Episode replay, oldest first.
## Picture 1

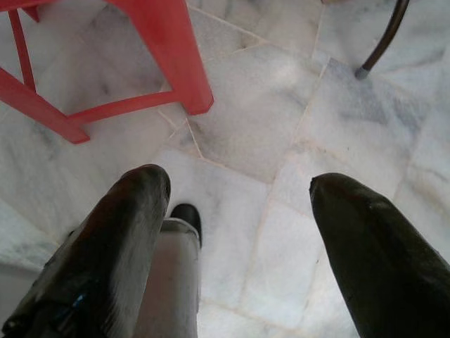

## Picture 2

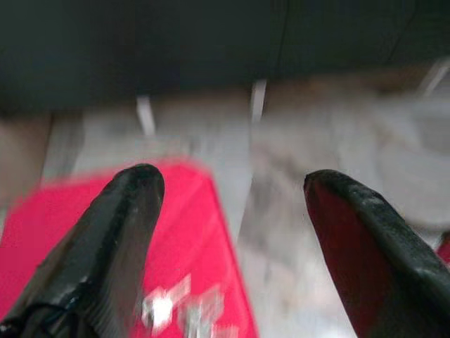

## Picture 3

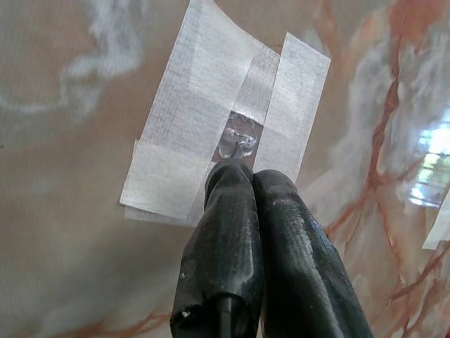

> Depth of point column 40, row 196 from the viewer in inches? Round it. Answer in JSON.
{"answer_in": 4}
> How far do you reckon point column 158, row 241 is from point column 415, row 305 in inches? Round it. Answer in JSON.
{"answer_in": 12}
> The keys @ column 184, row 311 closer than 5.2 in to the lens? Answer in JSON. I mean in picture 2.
{"answer": false}
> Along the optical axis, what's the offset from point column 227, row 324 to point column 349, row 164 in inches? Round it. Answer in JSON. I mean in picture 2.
{"answer_in": 25}
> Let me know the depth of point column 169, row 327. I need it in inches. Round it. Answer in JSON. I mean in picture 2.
{"answer_in": 11}
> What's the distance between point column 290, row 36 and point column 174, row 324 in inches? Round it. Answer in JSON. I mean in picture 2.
{"answer_in": 28}
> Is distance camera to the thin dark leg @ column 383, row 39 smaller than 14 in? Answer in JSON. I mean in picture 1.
{"answer": false}
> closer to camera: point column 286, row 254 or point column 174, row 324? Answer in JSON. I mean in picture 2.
{"answer": "point column 174, row 324"}
